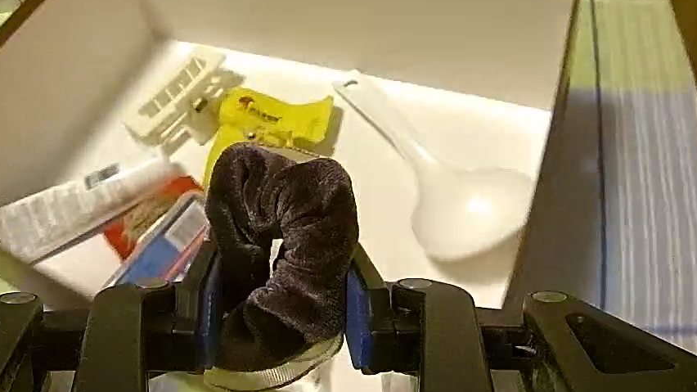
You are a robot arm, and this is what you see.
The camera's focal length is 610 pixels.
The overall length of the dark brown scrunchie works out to 4 centimeters.
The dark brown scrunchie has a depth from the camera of 13 centimeters.
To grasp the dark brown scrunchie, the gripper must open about 3 centimeters.
